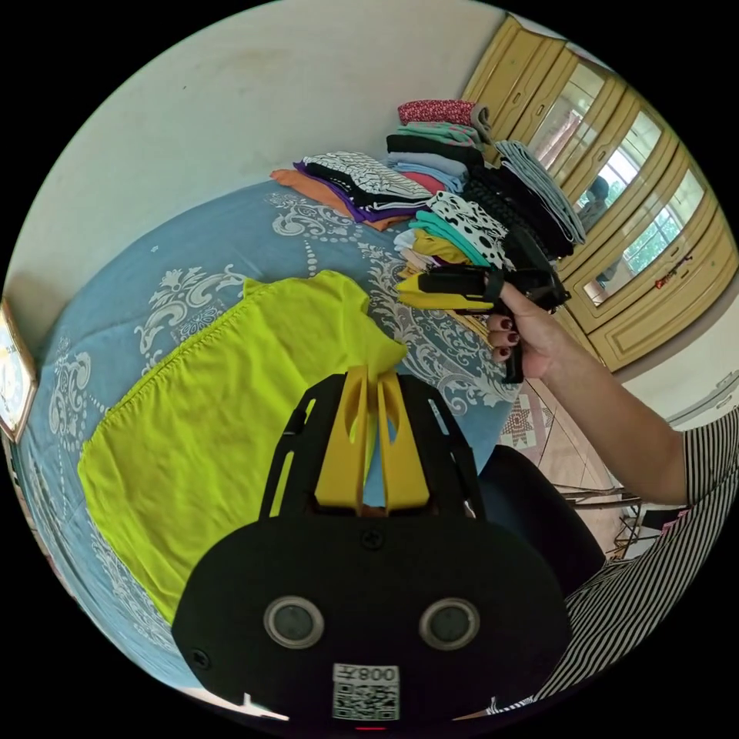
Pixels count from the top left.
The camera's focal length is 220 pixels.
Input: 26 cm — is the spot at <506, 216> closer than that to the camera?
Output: no
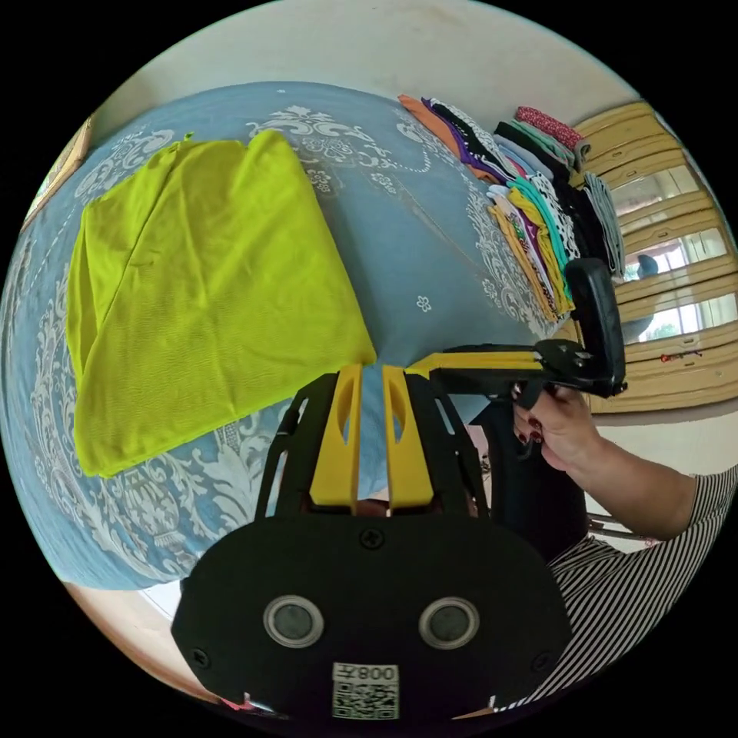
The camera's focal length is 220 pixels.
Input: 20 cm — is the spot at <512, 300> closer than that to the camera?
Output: no
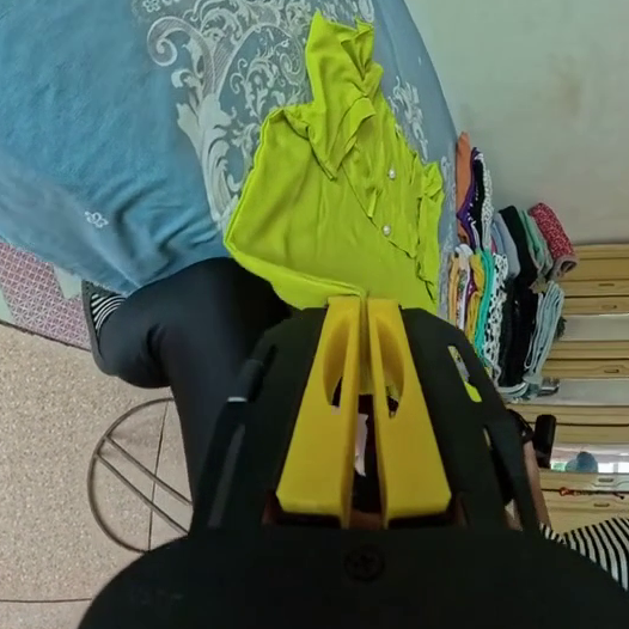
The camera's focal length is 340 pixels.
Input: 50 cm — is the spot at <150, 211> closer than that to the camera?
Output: yes
